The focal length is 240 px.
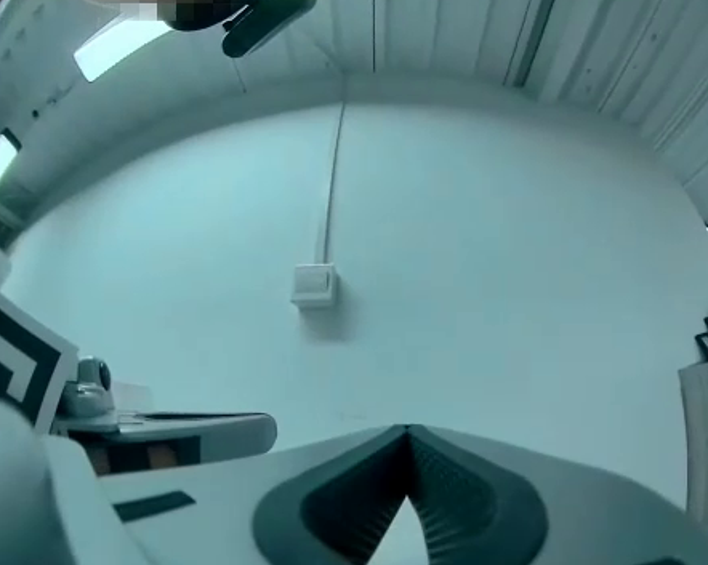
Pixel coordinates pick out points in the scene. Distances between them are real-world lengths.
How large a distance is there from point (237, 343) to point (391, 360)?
1.117 ft

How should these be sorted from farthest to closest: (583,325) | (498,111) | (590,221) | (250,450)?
(498,111) > (590,221) > (583,325) > (250,450)

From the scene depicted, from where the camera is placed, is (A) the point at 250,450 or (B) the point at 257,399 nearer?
(A) the point at 250,450

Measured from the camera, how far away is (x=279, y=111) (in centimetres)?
95.7

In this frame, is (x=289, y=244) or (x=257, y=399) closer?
(x=257, y=399)

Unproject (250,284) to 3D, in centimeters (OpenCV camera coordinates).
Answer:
(-24.9, 0.2, 58.2)

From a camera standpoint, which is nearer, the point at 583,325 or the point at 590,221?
the point at 583,325

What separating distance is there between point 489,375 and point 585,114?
64.39 inches

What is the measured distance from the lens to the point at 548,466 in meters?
0.046

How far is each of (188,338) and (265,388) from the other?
0.248m

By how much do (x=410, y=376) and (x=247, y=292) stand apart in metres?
0.420

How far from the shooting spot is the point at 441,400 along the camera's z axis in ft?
1.339

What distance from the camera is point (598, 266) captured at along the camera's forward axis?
1.544 feet

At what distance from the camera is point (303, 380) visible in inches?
18.39

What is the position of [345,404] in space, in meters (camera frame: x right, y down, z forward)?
(-0.023, 0.232, 0.435)

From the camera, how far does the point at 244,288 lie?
0.580 metres

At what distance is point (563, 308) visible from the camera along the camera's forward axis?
1.450 feet

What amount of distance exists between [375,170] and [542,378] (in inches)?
27.82

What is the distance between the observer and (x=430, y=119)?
32.01 inches

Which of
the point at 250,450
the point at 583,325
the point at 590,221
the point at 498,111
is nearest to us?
the point at 250,450

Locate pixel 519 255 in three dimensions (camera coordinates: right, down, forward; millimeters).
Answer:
(412, -77, 518)

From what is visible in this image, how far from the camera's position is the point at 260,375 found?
48.5 centimetres

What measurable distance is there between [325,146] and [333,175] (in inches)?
6.36
